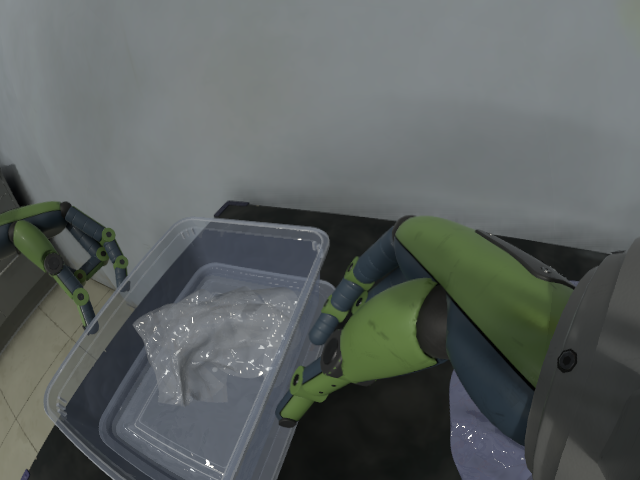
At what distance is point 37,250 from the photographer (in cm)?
18.5

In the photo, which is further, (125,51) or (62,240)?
(62,240)

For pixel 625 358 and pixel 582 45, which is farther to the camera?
pixel 582 45

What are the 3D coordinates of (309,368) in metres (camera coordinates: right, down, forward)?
(-0.005, 0.063, 0.136)

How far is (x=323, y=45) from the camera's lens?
0.986ft

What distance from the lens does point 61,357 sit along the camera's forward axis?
104.8cm

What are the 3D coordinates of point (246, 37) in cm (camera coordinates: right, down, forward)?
(-9.5, -26.2, 31.7)

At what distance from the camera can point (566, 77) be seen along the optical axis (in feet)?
0.71

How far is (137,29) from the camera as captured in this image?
337 millimetres

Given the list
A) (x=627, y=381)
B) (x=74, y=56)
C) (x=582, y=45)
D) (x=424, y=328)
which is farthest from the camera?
(x=74, y=56)

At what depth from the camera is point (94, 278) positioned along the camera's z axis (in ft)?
4.80

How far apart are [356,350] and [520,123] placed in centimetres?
33.6

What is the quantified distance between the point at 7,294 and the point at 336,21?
2150 mm

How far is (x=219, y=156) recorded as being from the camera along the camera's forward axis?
1.511 feet

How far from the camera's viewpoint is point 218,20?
307 millimetres

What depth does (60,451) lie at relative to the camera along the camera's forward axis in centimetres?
16.8

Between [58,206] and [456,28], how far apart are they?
1.468 ft

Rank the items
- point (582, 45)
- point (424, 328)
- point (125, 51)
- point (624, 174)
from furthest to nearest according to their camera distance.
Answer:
point (125, 51)
point (624, 174)
point (582, 45)
point (424, 328)

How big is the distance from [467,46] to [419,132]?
0.12 m

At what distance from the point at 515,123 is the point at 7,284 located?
90.27 inches

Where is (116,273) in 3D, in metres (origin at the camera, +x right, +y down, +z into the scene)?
(-0.204, 0.034, 0.250)

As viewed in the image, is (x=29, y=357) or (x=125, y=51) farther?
(x=29, y=357)

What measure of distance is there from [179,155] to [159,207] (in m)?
0.18
